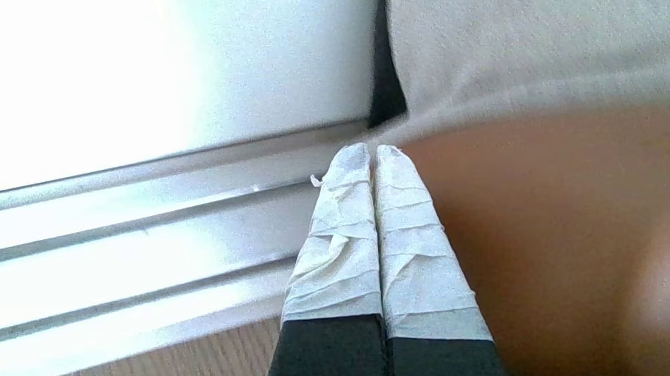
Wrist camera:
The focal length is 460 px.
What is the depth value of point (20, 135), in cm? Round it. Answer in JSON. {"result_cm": 21}
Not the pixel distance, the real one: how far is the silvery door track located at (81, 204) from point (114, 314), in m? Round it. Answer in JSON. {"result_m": 0.06}
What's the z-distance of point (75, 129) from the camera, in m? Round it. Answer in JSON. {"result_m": 0.22}
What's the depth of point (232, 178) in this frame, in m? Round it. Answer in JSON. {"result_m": 0.25}
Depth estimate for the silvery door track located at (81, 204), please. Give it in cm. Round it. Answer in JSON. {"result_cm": 23}
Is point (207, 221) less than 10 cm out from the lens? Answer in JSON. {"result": false}
